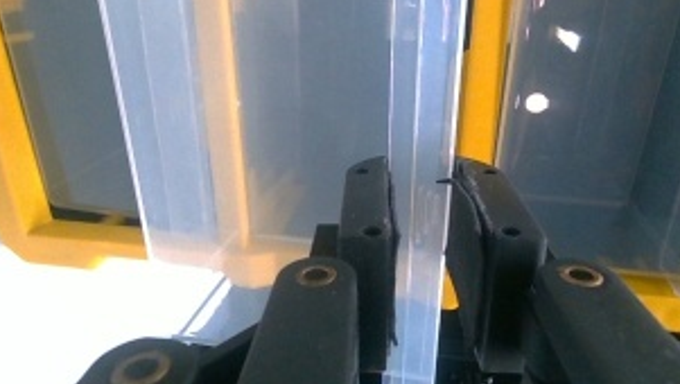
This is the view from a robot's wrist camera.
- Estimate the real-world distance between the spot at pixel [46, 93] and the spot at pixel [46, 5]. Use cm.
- 3.5 cm
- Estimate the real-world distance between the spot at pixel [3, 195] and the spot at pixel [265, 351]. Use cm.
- 20.0 cm
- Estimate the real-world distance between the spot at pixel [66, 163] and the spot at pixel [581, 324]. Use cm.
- 21.5 cm
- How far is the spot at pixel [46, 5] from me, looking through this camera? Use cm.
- 18.8 cm
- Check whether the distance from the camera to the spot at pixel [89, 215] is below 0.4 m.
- yes
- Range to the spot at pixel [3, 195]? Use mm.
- 211 mm
